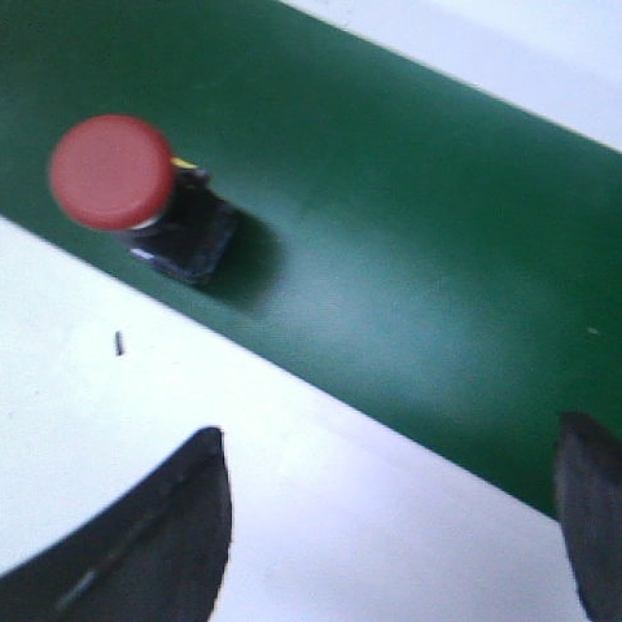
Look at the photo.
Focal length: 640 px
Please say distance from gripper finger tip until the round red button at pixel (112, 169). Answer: 12.4 cm
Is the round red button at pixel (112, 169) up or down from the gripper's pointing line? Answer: up
